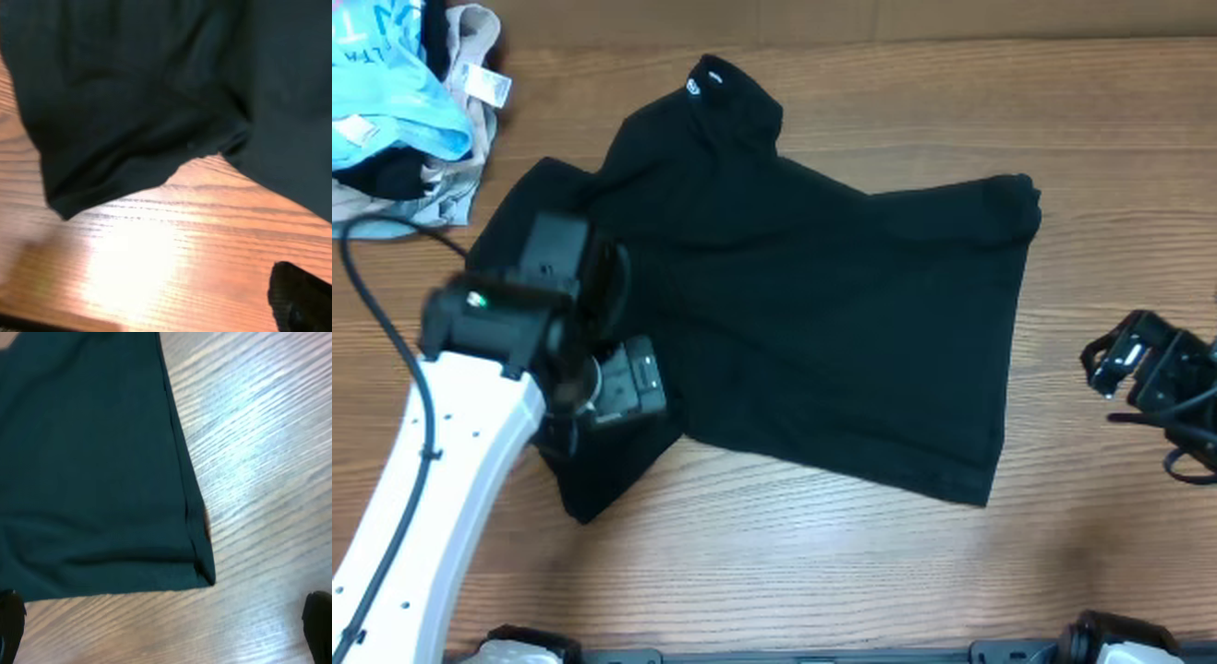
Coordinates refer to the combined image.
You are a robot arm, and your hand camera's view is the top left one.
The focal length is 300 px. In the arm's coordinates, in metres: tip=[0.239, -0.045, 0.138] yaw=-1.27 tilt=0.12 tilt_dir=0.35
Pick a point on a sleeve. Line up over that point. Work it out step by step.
Sleeve: at (110, 121)
Spot straight below the gripper: (129, 147)
Error right in the image ≈ -0.016 m
Error up in the image ≈ 0.021 m
Image right, in the arm's axes = (cos(yaw), sin(yaw)) = (cos(-1.27), sin(-1.27)) = (0.296, -0.955)
Image up, in the arm's axes = (-sin(yaw), cos(yaw)) = (0.955, 0.296)
Move = error right * image right + error up * image up = -0.016 * (0.296, -0.955) + 0.021 * (0.955, 0.296) = (0.015, 0.021) m
Target = tip + move = (0.239, -0.045) + (0.015, 0.021) = (0.254, -0.024) m
Distance to move = sqrt(0.015^2 + 0.021^2) = 0.026 m
Lined up to begin with (within 0.02 m)? 0.026 >= 0.02, so no
